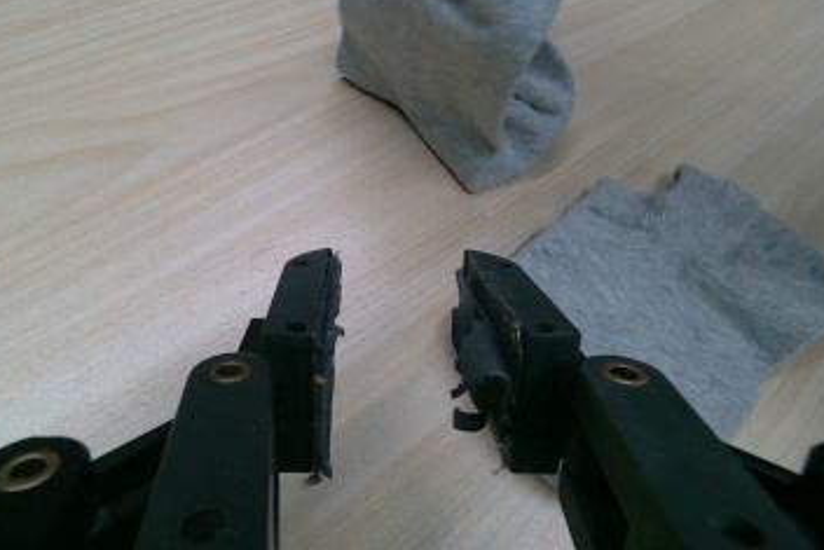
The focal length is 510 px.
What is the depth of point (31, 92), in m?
0.182
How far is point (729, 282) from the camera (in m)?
0.164
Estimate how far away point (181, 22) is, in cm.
21.7
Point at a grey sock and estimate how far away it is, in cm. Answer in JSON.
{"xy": [448, 52], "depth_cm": 15.4}
